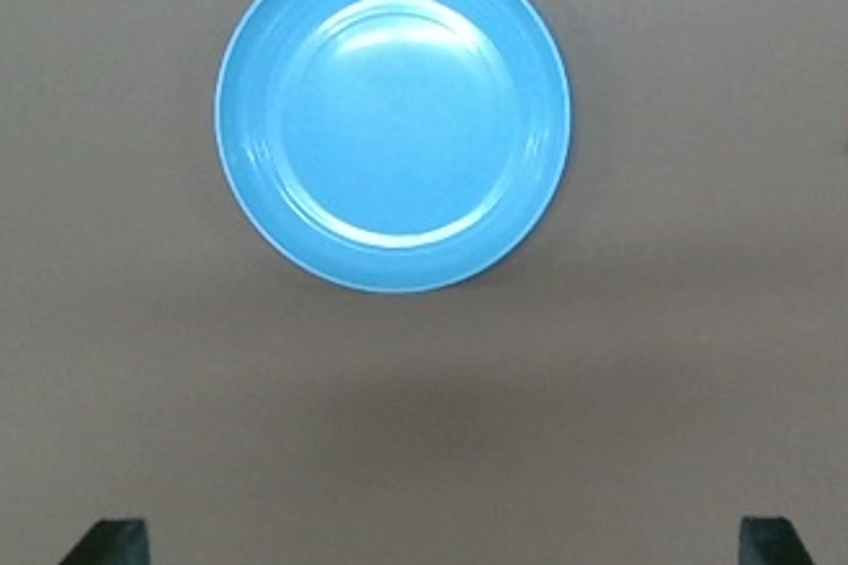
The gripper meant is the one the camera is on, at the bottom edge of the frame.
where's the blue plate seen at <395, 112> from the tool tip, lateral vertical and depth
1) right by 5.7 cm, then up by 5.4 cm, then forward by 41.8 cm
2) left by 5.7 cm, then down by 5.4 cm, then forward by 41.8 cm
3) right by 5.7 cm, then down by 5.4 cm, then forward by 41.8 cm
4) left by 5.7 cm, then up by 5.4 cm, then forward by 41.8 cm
4
